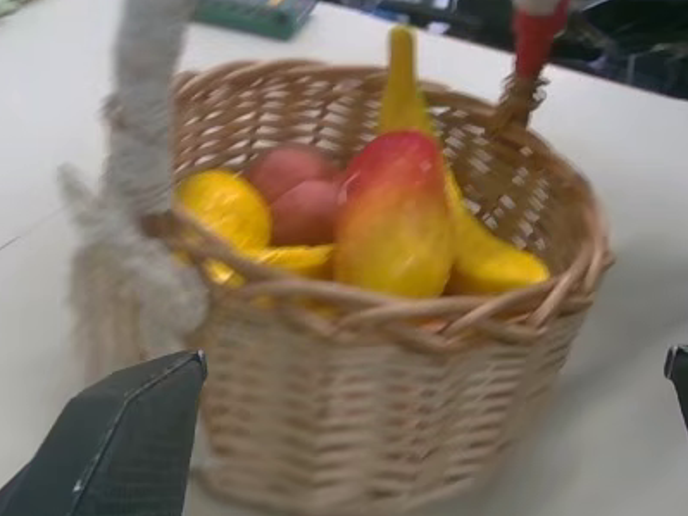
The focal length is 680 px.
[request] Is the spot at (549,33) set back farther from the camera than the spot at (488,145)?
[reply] No.
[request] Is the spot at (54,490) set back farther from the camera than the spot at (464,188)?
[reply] No.
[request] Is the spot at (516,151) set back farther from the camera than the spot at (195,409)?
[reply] Yes.
